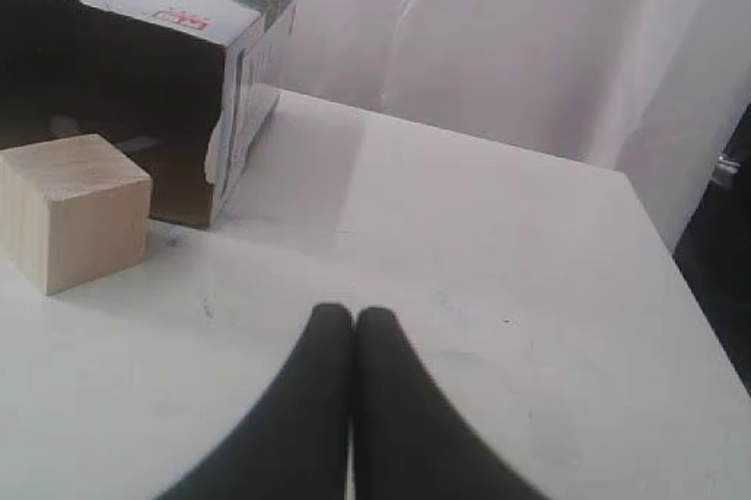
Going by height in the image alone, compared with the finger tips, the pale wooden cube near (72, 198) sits higher.
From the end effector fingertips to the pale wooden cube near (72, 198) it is 297 mm.
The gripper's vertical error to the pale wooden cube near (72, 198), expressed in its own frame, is 75 mm down.
